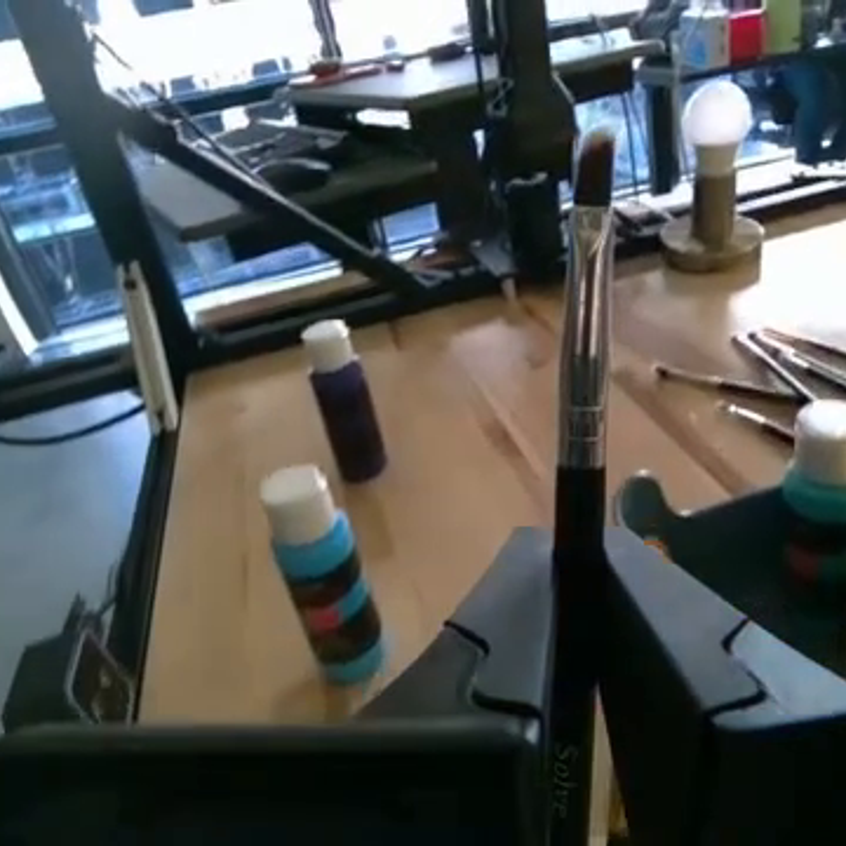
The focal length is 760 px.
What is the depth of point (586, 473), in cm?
9.8
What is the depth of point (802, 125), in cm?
302.6
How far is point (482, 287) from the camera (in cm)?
74.1
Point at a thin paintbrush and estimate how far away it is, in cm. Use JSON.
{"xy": [579, 555], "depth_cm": 9.6}
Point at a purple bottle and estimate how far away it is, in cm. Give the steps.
Pixel: (339, 379)
Opposite edges: (321, 323), (369, 478)
Size in pixels = √((369 - 321)² + (478 - 323)²) = 162 px
Actual size ≈ 10.3 cm
Distance = focal length × actual size / size in pixels = 760 × 10.3 / 162 = 48.3 cm
